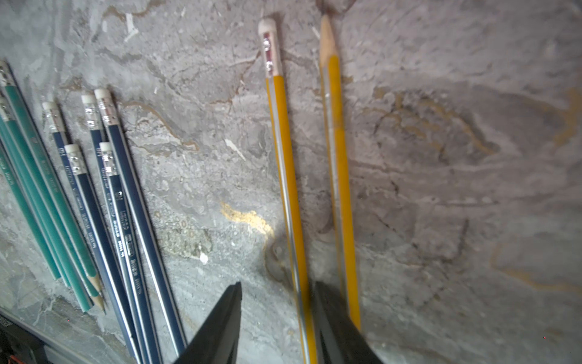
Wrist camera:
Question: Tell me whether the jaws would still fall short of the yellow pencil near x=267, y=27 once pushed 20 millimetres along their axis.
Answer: Yep.

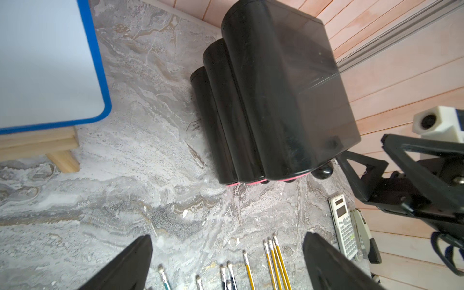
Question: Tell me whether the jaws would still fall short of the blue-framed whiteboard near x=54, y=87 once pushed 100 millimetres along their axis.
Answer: Nope.

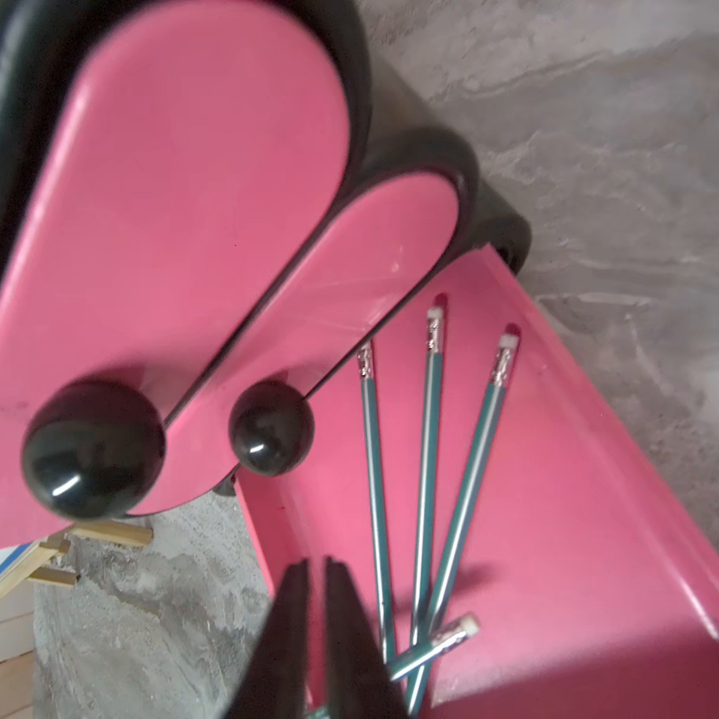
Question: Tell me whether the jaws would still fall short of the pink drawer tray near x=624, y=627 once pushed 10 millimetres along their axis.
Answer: Yep.

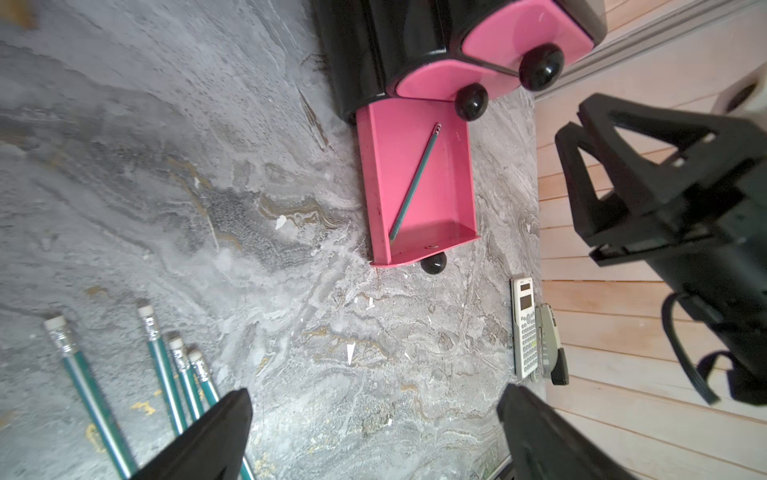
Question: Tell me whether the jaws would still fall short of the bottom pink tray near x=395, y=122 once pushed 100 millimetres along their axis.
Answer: Yep.

